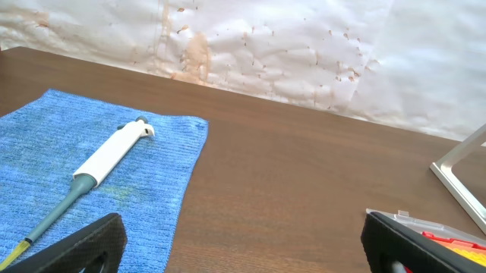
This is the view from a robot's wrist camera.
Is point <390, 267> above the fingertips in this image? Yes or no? no
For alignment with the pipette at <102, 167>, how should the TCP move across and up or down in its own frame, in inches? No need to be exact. left 7 inches / down 4 inches
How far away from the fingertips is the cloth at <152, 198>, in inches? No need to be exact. 9 inches
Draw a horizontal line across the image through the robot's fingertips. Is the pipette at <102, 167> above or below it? above
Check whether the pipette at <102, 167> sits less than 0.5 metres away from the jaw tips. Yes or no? yes
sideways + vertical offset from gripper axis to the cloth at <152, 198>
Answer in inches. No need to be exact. left 5 inches / down 5 inches
